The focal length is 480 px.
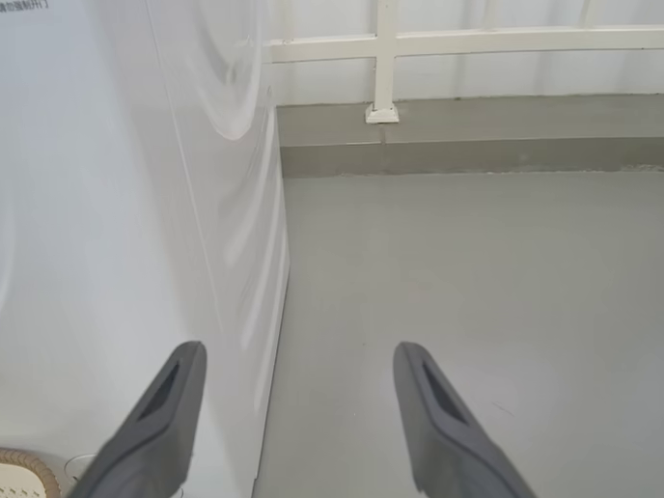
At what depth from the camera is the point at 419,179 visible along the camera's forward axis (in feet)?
3.706

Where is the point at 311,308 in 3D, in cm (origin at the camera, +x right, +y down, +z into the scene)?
(-3.4, 9.5, 75.5)

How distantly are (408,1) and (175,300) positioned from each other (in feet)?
3.618

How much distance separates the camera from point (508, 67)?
128.4 centimetres

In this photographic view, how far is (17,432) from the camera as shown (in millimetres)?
364

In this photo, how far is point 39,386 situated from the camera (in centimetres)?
32.8

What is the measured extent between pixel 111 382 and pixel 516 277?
68.4cm

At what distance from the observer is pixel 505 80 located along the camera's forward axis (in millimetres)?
1302

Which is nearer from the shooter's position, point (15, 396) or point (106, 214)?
point (106, 214)

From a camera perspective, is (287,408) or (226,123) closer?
(226,123)

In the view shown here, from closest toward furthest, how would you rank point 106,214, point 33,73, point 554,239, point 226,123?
1. point 33,73
2. point 106,214
3. point 226,123
4. point 554,239

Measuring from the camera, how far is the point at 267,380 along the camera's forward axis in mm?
579

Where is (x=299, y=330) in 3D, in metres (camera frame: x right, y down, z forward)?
(-0.049, 0.125, 0.712)

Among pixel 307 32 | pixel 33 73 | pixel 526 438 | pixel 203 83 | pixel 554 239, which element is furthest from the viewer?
pixel 307 32

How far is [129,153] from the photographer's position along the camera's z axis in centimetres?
22.6

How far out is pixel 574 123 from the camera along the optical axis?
1.163m

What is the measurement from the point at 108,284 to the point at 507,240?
789 millimetres

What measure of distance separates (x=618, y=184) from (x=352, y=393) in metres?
0.804

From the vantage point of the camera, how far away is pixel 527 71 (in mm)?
1293

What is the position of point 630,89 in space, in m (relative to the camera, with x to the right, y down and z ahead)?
(0.751, -0.398, 1.312)

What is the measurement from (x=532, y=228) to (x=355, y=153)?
409 mm

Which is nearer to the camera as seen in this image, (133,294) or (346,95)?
(133,294)

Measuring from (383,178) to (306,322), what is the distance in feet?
1.719
